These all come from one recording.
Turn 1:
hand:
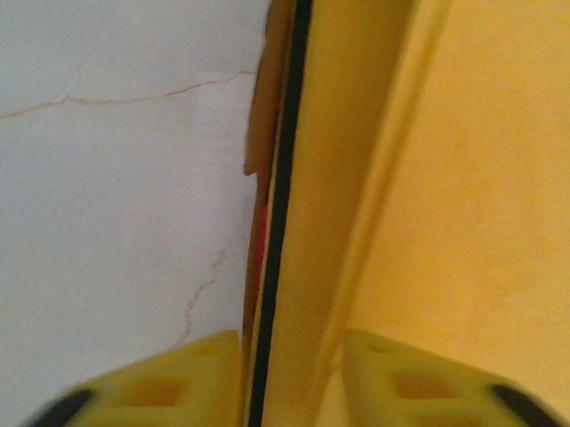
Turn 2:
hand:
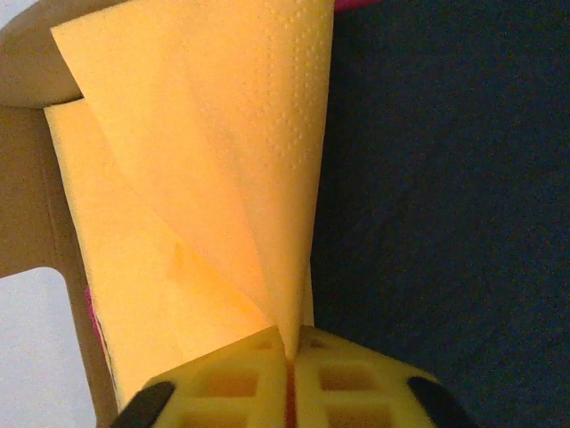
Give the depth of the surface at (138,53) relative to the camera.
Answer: About 95 mm.
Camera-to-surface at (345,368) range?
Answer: About 71 mm.
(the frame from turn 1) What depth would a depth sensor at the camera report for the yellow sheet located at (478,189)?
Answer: About 124 mm.
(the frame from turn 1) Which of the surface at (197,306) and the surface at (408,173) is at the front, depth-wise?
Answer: The surface at (408,173).
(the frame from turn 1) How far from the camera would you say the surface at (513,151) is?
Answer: About 121 mm.
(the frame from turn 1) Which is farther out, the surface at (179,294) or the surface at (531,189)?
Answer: The surface at (179,294).
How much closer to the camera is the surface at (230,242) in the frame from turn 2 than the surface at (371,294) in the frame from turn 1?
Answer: 25 mm.
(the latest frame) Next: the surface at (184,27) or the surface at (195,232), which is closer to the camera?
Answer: The surface at (184,27).
